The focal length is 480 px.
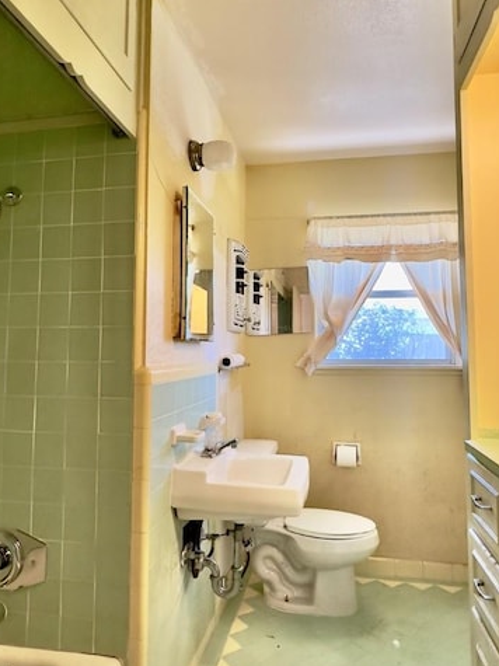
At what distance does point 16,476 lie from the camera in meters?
1.56

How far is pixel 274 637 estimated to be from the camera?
7.05ft

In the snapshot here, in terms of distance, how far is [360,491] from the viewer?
2.79 metres

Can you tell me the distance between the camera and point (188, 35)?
6.01 feet

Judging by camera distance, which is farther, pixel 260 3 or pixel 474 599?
pixel 260 3

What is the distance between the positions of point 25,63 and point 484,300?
1.36m

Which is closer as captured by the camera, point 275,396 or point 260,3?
point 260,3

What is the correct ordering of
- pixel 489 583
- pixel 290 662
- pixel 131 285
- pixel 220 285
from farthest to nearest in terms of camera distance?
1. pixel 220 285
2. pixel 290 662
3. pixel 131 285
4. pixel 489 583

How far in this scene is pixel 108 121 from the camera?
144 centimetres

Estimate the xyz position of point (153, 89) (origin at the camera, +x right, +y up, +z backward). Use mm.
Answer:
(-317, 809, -1573)

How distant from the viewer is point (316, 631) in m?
2.19

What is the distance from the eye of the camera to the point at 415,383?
2.75 meters

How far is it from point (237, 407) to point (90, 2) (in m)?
2.02

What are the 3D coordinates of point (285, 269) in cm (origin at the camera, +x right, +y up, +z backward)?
(22, 39, -293)

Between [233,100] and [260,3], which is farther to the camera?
[233,100]

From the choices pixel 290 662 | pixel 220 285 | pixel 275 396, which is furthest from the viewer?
pixel 275 396

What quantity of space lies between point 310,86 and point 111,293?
139 cm

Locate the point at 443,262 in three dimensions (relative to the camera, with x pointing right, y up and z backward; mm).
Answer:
(1078, 396, -2677)

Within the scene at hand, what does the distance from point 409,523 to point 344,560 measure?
693 millimetres

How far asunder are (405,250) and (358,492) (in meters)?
1.40

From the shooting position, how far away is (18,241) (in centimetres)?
161

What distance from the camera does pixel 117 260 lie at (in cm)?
151

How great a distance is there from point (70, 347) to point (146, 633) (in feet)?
2.90
